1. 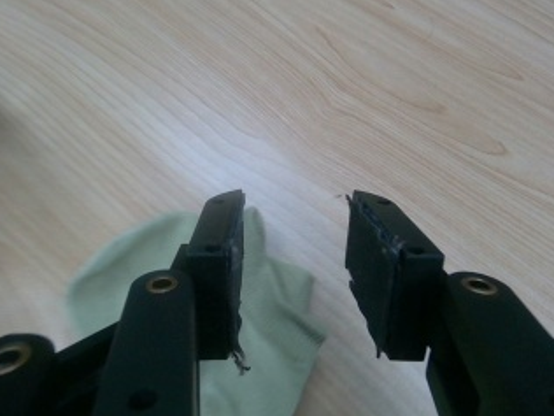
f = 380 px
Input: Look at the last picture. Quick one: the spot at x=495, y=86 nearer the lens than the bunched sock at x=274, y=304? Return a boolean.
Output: false
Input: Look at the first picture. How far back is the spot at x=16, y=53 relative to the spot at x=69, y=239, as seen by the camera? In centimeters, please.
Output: 4.6
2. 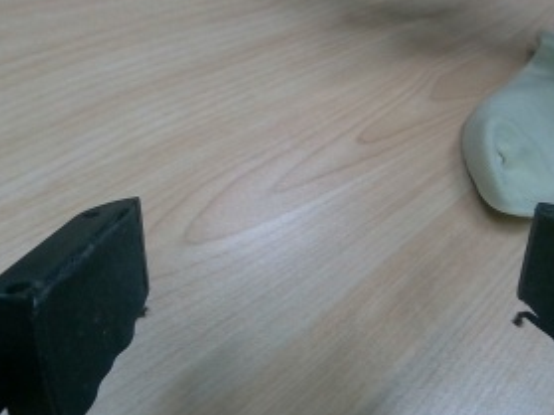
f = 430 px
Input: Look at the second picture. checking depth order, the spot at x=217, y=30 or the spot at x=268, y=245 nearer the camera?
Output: spot at x=268, y=245
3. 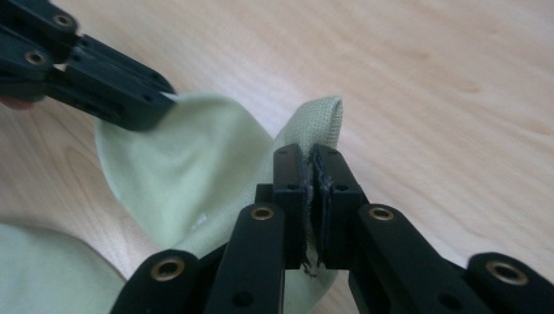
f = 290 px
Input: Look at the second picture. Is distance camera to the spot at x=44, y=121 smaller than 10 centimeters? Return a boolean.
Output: false
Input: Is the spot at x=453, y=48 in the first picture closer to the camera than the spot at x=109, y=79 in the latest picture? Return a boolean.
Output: false
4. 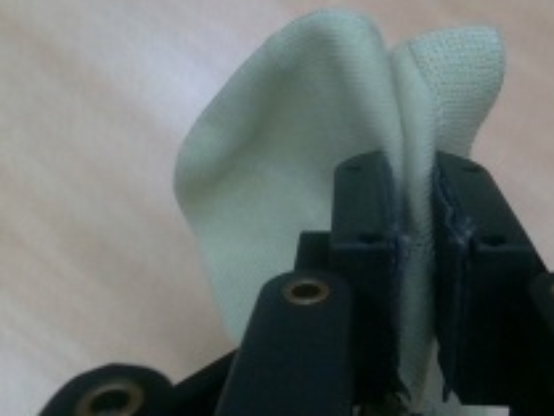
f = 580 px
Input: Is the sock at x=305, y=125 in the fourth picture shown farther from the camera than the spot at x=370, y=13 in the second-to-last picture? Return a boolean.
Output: false
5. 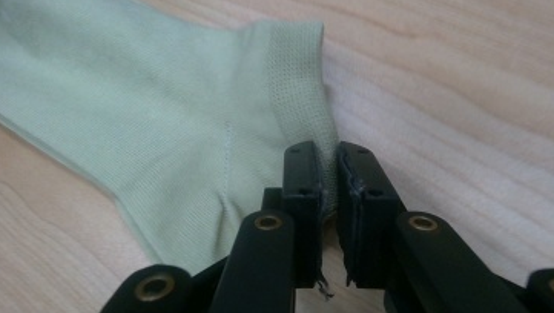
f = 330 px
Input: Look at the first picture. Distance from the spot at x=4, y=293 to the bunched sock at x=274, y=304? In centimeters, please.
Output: 11.7
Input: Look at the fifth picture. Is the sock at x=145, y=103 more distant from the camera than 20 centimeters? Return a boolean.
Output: false
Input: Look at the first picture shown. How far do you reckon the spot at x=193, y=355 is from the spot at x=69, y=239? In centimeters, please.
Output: 14.3
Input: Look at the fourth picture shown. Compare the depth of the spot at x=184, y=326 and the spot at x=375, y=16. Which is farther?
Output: spot at x=375, y=16
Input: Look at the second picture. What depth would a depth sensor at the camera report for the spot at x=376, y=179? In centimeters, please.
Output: 17.5
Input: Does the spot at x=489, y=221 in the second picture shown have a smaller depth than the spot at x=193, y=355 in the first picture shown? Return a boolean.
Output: false
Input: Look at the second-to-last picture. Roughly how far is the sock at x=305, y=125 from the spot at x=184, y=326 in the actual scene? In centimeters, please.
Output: 7.2
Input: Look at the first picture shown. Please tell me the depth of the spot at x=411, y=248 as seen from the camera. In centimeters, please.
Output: 7.4
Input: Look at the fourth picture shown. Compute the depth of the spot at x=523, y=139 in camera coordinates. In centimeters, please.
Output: 19.7
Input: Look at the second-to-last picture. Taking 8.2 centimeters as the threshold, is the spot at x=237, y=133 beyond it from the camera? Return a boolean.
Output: true
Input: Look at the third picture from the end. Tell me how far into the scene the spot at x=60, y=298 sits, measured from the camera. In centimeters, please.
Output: 13.2
